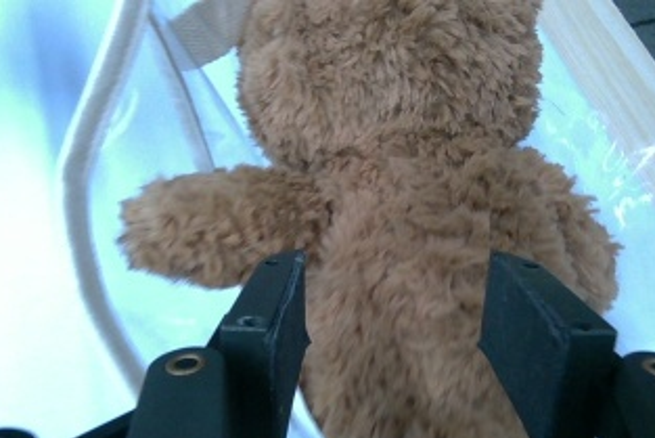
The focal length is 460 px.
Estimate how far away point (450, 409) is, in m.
0.131
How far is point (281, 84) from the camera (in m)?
0.174
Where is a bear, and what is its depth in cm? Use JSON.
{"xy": [400, 158], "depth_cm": 15.9}
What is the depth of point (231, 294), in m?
0.328
